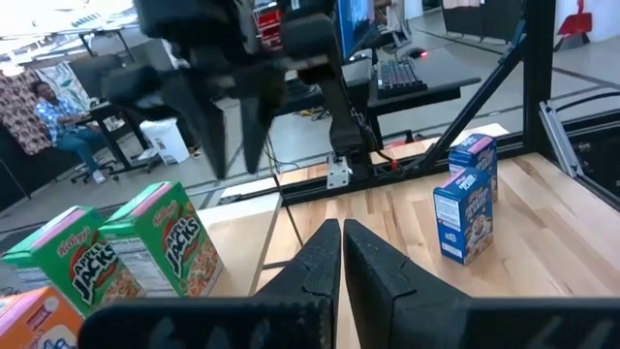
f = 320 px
### Where should a robot be, left or right of the green cereal box at <153, 232>, to pull it away from the side edge of the picture it's nearest?
right

### The blue box at <463, 203> would fall on which page of a book spread, right or left, if the image is printed mirrored?
left

### To drag the orange box at <42, 321> toward the middle of the image, which side of it do you hold, left or right?
right

